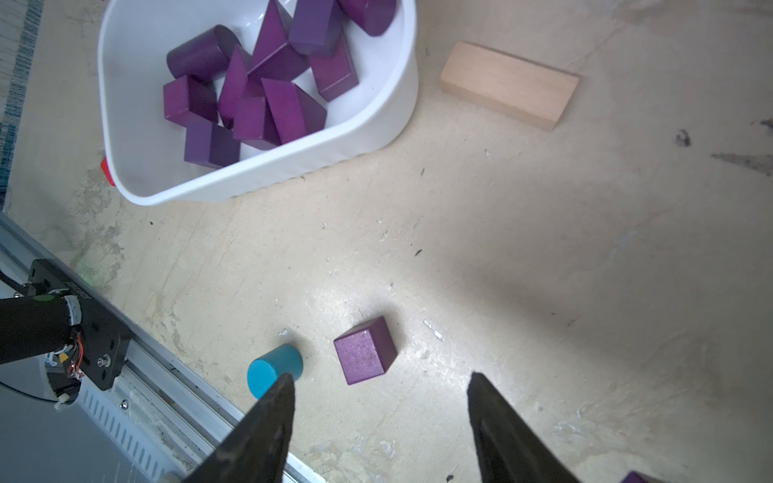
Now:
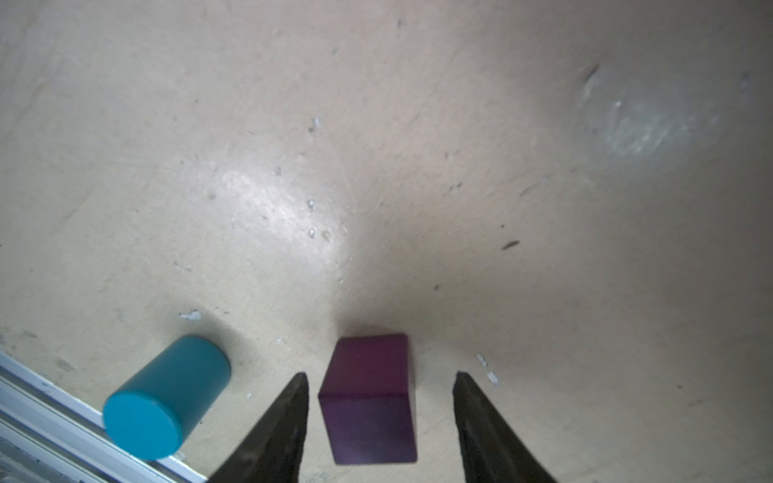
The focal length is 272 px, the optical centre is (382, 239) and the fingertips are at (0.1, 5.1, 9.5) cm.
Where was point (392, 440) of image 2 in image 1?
[369, 361]
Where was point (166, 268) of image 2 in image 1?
[272, 309]
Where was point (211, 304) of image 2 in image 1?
[291, 323]
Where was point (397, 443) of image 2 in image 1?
[372, 361]
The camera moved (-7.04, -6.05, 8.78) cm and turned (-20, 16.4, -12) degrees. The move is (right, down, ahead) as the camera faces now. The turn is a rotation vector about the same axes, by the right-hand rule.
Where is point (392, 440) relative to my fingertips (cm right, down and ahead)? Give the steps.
Same point in image 1: (369, 361)
Lens distortion: small
Without the rotation = (369, 361) rotated by (20, -16.4, 12) degrees = (277, 250)
Parallax in y = 250 - 440 = -190 px
Pixels from centre = 250 - 239 = 11 px
Depth = (focal length · move down - pixels from centre · move ahead) / parallax = (272 · (-6.05) - 11 · 8.78) / (-190) = (-1645.6 - 96.58) / (-190) = -1742.18 / (-190) = 9.2 cm
Right of the camera ≈ 0.3 cm
Down from the camera ≈ 6.4 cm
Offset = (right, down, depth) - fingertips = (0.3, 6.4, 9.2) - (0.1, 5.1, 9.5) = (0.2, 1.3, -0.3) cm
Would the fingertips close on that exact spot? maybe
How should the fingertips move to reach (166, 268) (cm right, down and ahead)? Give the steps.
Same point in image 1: (272, 309)
Lens distortion: small, but non-square pixels can throw off triangulation
Depth ≈ 11.4 cm
Right of the camera = (x - centre x) · depth / focal length = (166 - 382) · 11.4 / 272 = -9.1 cm
Down from the camera = (y - centre y) · depth / focal length = (268 - 239) · 11.4 / 272 = 1.2 cm
Offset = (right, down, depth) - fingertips = (-9.1, 1.2, 11.4) - (0.1, 5.1, 9.5) = (-9.2, -3.9, 1.9) cm
Would the fingertips close on that exact spot? no
